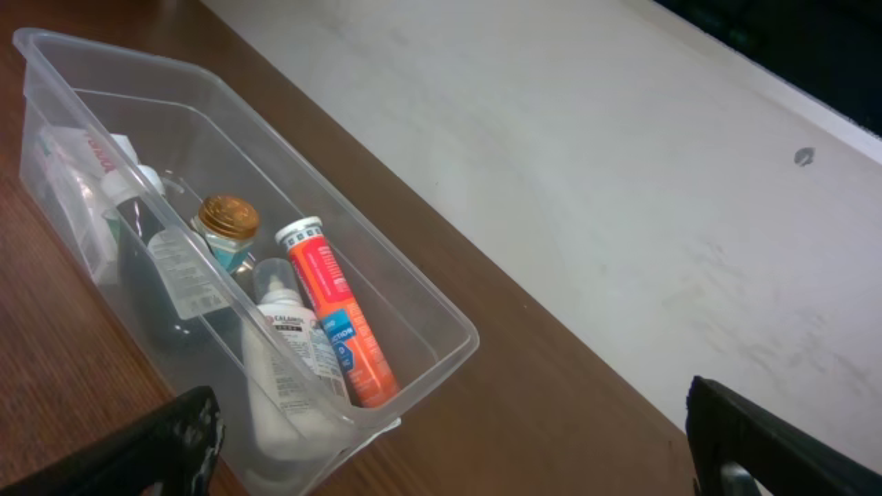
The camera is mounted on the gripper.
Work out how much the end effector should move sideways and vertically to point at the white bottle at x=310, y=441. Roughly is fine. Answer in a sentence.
Shift 6 centimetres to the left and 11 centimetres down.

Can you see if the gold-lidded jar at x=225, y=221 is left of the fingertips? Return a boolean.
True

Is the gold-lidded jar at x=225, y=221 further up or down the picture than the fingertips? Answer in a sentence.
In the picture, the gold-lidded jar at x=225, y=221 appears further up.

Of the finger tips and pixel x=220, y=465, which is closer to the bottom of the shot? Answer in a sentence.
Pixel x=220, y=465 is nearer the bottom of the shot than the finger tips.

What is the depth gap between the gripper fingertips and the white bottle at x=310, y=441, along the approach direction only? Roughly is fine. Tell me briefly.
About 9 centimetres.

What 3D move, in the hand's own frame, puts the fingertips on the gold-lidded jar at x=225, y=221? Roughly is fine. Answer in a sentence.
In gripper coordinates, the offset from the fingertips to the gold-lidded jar at x=225, y=221 is 15 centimetres to the left, 4 centimetres down and 22 centimetres forward.

